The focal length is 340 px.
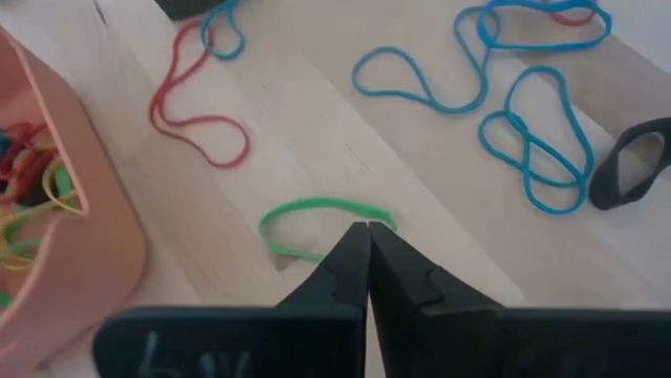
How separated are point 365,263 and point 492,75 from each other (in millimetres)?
170

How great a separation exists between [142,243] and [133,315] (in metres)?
0.195

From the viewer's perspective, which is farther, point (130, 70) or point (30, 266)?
point (130, 70)

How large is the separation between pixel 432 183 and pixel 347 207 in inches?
1.93

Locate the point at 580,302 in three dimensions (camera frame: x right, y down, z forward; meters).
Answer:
(0.119, 0.055, 0.162)

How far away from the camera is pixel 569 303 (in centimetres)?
16.3

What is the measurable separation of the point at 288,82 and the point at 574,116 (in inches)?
6.61

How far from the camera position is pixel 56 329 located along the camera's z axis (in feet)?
0.529

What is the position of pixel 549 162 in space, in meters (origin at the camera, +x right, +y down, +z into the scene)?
(0.116, -0.014, 0.182)

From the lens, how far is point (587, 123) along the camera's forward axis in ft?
0.604

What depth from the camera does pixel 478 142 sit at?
0.191m

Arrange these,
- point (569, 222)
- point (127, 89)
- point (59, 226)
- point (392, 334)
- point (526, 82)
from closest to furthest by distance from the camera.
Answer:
point (392, 334) → point (59, 226) → point (569, 222) → point (526, 82) → point (127, 89)

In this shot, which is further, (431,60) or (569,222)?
(431,60)

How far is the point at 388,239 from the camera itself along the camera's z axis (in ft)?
0.317

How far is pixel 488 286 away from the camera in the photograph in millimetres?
171

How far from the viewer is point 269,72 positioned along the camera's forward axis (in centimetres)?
22.6

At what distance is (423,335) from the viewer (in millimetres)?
62
